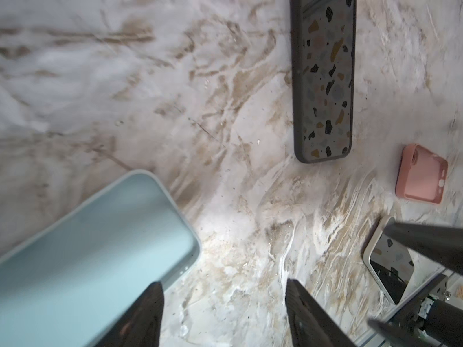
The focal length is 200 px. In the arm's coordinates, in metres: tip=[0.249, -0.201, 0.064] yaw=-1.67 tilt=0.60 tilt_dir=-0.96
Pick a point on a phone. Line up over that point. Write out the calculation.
Phone: pixel (322, 19)
Going straight down, the gripper lands at: (187, 249)
Gap right in the image ≈ 0.117 m
Gap up in the image ≈ 0.175 m
Image right, in the arm's axes = (cos(yaw), sin(yaw)) = (cos(-1.67), sin(-1.67)) = (-0.099, -0.995)
Image up, in the arm's axes = (-sin(yaw), cos(yaw)) = (0.995, -0.099)
Move = gap right · image right + gap up · image up = 0.117 · (-0.099, -0.995) + 0.175 · (0.995, -0.099) = (0.163, -0.134) m
Goal = tip + move = (0.249, -0.201) + (0.163, -0.134) = (0.412, -0.335) m
Distance to move = √(0.163² + (-0.134)²) = 0.211 m
Lined up already (within 0.02 m)? 0.211 ≥ 0.02, so no
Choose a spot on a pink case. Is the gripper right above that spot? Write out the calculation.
Pink case: pixel (423, 171)
Going straight down, the gripper lands at: (187, 249)
Gap right in the image ≈ 0.384 m
Gap up in the image ≈ 0.048 m
Image right, in the arm's axes = (cos(yaw), sin(yaw)) = (cos(-1.67), sin(-1.67)) = (-0.099, -0.995)
Image up, in the arm's axes = (-sin(yaw), cos(yaw)) = (0.995, -0.099)
Move = gap right · image right + gap up · image up = 0.384 · (-0.099, -0.995) + 0.048 · (0.995, -0.099) = (0.010, -0.387) m
Goal = tip + move = (0.249, -0.201) + (0.010, -0.387) = (0.259, -0.588) m
Distance to move = √(0.010² + (-0.387)²) = 0.387 m
Lined up (within 0.02 m)? 0.387 ≥ 0.02, so no
